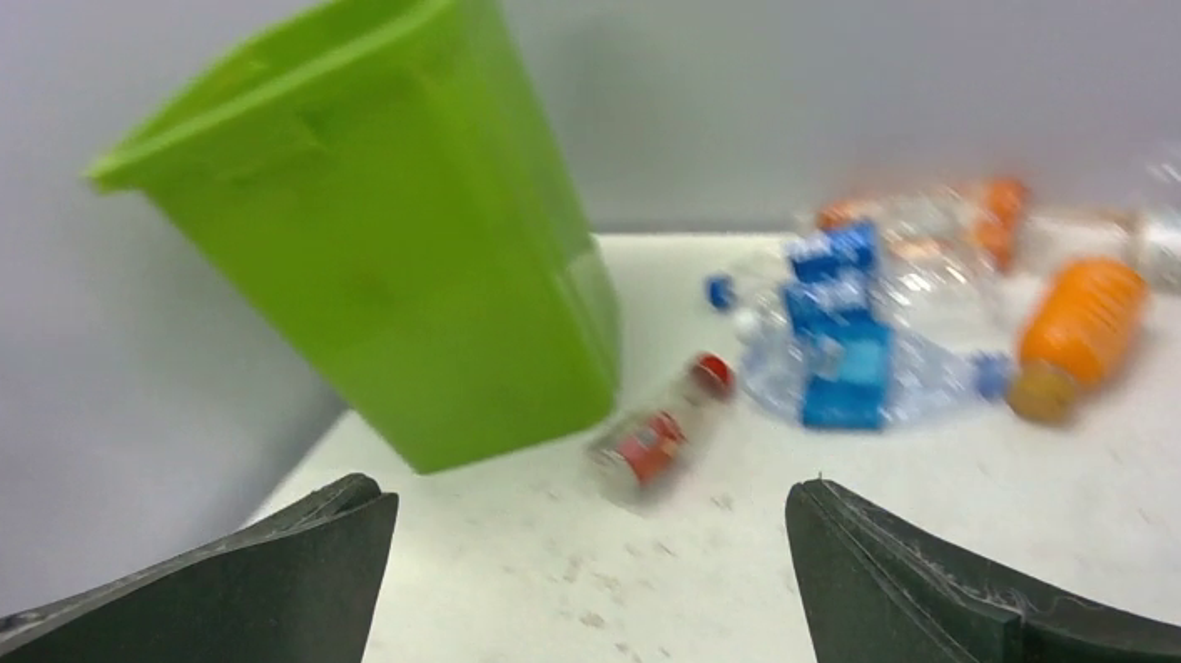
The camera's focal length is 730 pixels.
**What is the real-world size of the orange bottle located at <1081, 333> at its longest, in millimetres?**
Somewhere around 126 millimetres.

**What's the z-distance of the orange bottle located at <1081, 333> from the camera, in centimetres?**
About 48.8 centimetres.

